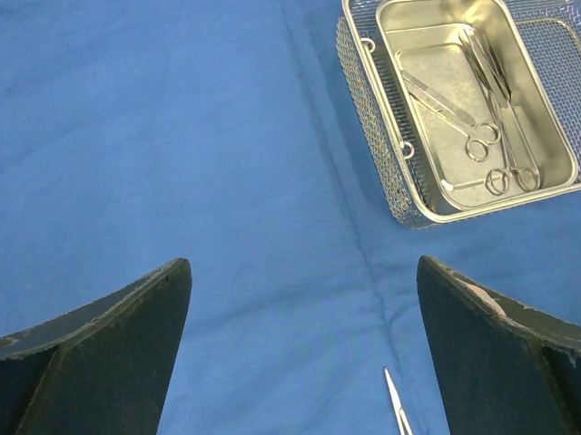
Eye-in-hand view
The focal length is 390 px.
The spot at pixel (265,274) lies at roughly 36 cm from the camera.
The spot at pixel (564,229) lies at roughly 41 cm from the camera.
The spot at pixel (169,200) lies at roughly 37 cm from the camera.
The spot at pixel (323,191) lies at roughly 39 cm from the camera.
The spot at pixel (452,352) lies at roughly 11 cm from the camera.
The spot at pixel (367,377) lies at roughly 35 cm from the camera.
